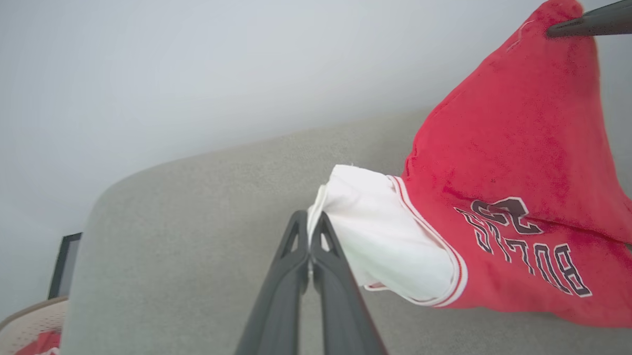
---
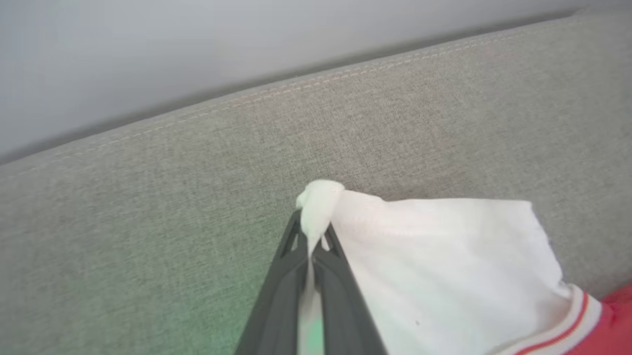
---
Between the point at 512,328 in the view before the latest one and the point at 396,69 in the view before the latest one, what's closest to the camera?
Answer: The point at 512,328 in the view before the latest one is nearer.
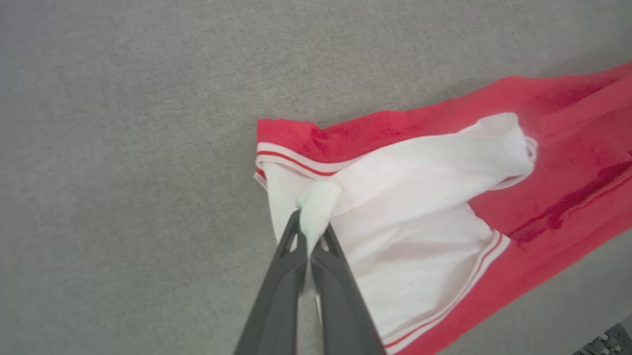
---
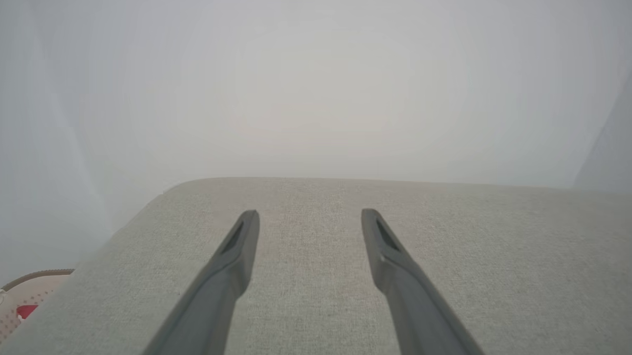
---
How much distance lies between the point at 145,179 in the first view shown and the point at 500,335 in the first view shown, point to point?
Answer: Somewhere around 0.49 m.
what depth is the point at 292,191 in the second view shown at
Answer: It's about 0.13 m away.
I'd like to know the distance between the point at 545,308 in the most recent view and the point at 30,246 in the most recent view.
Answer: Straight line: 0.99 m.
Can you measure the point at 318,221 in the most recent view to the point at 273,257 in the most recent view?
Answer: I'd say 0.07 m.
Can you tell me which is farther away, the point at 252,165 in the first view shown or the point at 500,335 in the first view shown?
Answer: That would be the point at 252,165 in the first view shown.
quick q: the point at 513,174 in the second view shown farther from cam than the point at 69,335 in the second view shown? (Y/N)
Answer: Y
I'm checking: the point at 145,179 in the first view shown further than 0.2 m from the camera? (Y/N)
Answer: Y
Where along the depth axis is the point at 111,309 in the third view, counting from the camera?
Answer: I'd estimate 0.18 m.
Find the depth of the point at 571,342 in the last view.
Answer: The camera is 0.19 m from the point at 571,342 in the last view.
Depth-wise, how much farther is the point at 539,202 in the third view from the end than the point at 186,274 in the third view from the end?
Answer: Close to 0.02 m.
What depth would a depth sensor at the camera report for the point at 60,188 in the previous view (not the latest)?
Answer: About 0.18 m.
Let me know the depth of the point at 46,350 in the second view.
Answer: 0.10 m or so.
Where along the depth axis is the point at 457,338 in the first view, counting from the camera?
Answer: Its depth is about 0.25 m.
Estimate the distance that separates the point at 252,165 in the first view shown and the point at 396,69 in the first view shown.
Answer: Estimated: 0.37 m.
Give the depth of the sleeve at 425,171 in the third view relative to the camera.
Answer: 0.17 m or so.
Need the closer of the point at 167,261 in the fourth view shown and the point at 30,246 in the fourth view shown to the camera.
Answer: I'd say the point at 167,261 in the fourth view shown.
